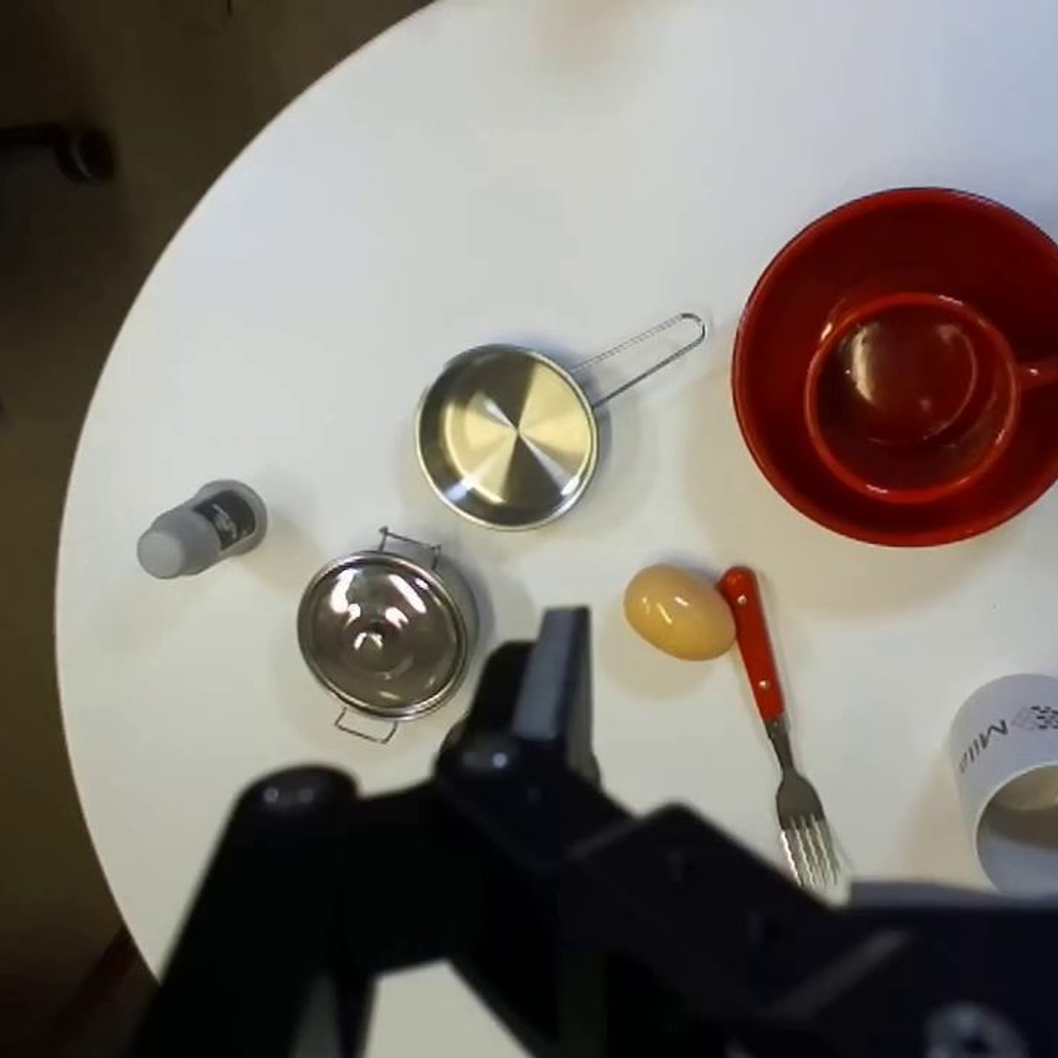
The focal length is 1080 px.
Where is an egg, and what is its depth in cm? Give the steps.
Position in the image: (681, 619)
Opposite edges: (626, 586), (734, 640)
Span in the image = sqrt((734 - 626)^2 + (640 - 586)^2) = 121 px
Physical span: about 6.2 cm
Depth = focal length * physical span / span in the image = 1080 * 6.2 / 121 = 55.3 cm
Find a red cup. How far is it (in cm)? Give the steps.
Position in the image: (922, 379)
Opposite edges: (859, 491), (971, 309)
Span in the image = sqrt((971 - 859)^2 + (491 - 309)^2) = 214 px
Physical span: about 10.0 cm
Depth = focal length * physical span / span in the image = 1080 * 10.0 / 214 = 50.5 cm
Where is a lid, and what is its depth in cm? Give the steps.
Position in the image: (379, 619)
Opposite edges: (303, 597), (464, 670)
Span in the image = sqrt((464 - 303)^2 + (670 - 597)^2) = 177 px
Physical span: about 9.5 cm
Depth = focal length * physical span / span in the image = 1080 * 9.5 / 177 = 58.0 cm
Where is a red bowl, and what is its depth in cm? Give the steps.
Position in the image: (916, 240)
Opposite edges: (916, 188), (916, 545)
Span in the image = 545 - 188 = 357 px
Physical span: about 16.0 cm
Depth = focal length * physical span / span in the image = 1080 * 16.0 / 357 = 48.4 cm
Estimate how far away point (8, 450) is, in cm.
156.2
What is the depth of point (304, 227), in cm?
57.3
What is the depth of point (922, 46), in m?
0.504
